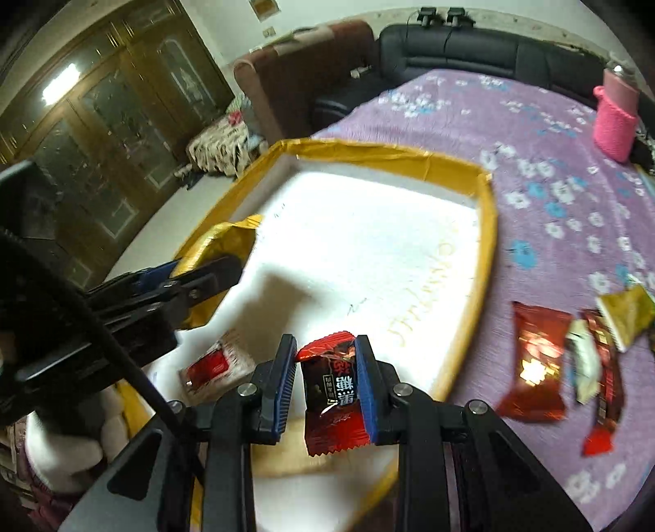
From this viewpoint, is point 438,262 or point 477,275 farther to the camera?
point 438,262

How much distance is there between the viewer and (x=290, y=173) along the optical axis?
0.909 ft

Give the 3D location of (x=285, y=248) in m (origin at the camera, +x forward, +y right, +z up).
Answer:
(0.221, -0.035, 0.025)

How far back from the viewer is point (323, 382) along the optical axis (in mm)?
103

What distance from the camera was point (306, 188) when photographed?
0.256 metres

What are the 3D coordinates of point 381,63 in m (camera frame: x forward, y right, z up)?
(1.054, 0.331, 1.249)

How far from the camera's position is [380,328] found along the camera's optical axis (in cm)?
16.1

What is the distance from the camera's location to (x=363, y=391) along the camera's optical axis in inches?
3.35

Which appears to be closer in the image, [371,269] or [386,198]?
[371,269]

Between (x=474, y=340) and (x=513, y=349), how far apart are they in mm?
30

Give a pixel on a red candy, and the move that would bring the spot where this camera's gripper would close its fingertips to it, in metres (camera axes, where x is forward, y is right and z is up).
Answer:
(333,393), offset (-0.028, 0.002, -0.014)

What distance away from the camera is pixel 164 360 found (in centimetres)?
19.5

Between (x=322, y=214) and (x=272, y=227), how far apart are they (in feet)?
0.166

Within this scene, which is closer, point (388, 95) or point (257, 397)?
point (257, 397)

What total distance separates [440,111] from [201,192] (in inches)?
90.04

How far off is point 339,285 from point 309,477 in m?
0.137

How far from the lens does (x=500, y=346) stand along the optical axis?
12.9 centimetres

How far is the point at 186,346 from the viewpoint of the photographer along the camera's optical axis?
19.6cm
